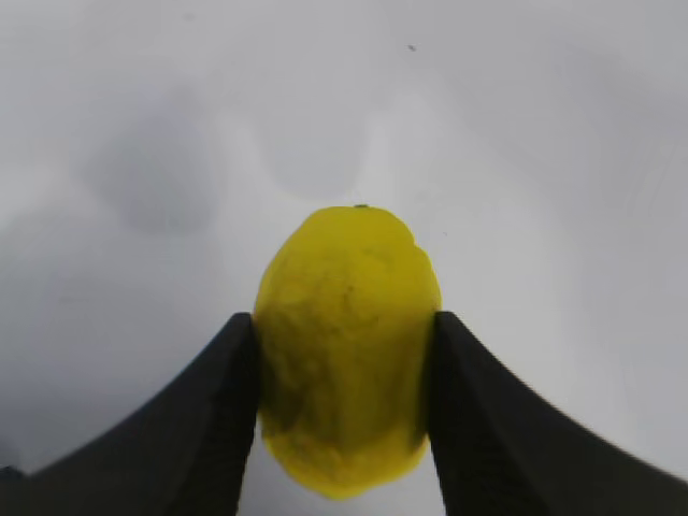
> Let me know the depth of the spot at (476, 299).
That's 0.243 metres.
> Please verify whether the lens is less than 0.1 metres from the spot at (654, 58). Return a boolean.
false
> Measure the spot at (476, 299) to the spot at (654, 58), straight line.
Best guess: 0.134 metres.
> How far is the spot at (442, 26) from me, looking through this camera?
It's 0.244 metres away.
